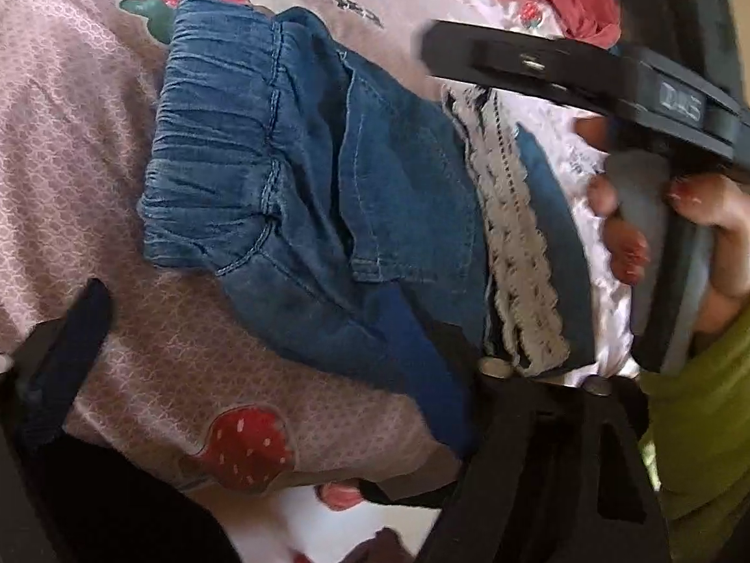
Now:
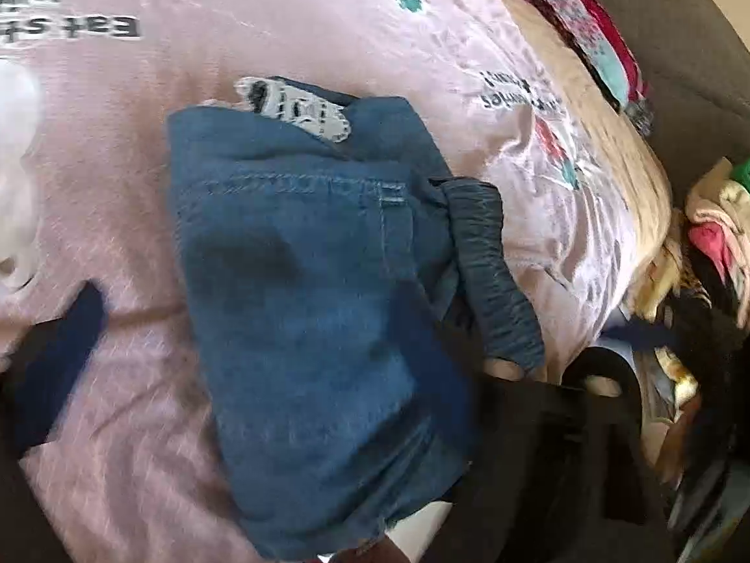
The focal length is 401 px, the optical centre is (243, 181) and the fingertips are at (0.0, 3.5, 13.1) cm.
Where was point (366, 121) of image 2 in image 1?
[530, 159]
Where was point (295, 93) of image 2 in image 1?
[502, 112]
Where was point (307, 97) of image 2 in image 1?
[506, 117]
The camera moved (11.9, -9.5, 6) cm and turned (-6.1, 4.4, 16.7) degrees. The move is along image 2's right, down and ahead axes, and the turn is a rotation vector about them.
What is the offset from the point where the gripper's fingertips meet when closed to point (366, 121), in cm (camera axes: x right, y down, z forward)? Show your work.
In image 1: (530, 159)
Lens distortion: too large to triangulate
Depth by eye ~ 22.7 cm
Right of the camera ~ 7.3 cm
Down from the camera ~ -3.5 cm
From the fingertips = (right, down, depth) - fingertips = (7.3, -3.5, 22.7) - (0.0, 3.5, 13.1) = (7.3, -7.0, 9.6) cm
Would closing now pinch that exact spot? no
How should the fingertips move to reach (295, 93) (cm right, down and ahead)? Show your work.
In image 1: (502, 112)
Lens distortion: too large to triangulate
Depth by eye ~ 19.8 cm
Right of the camera = (x - centre x) * depth / focal length = (295 - 243) * 19.8 / 401 = 2.6 cm
Down from the camera = (y - centre y) * depth / focal length = (93 - 181) * 19.8 / 401 = -4.3 cm
From the fingertips = (right, down, depth) - fingertips = (2.6, -4.3, 19.8) - (0.0, 3.5, 13.1) = (2.6, -7.8, 6.7) cm
Would closing now pinch that exact spot? no
